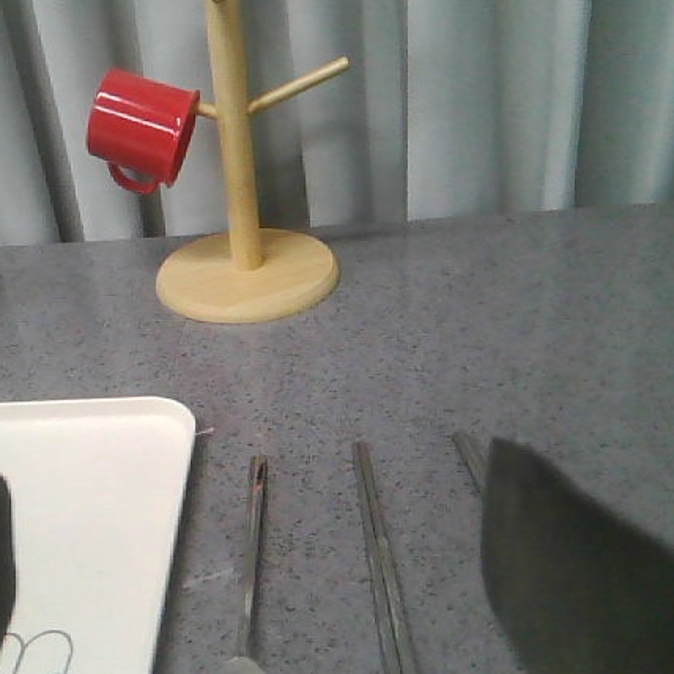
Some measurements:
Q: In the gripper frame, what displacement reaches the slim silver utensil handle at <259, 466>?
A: right by 0.7cm, down by 16.0cm, forward by 27.3cm
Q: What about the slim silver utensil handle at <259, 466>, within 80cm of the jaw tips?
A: yes
